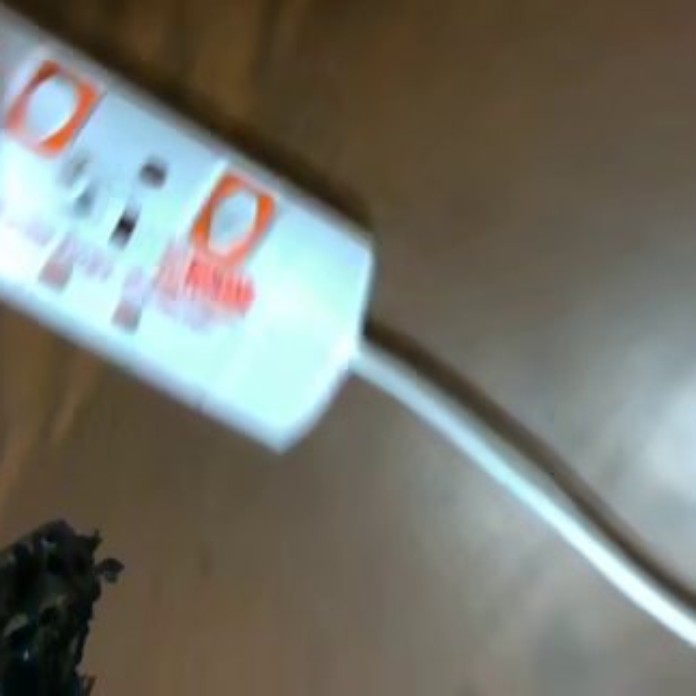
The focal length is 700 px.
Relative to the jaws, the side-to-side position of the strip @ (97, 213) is 8.3 cm to the left.
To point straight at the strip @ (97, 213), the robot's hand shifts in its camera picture up.
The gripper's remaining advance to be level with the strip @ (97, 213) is 10.5 cm.
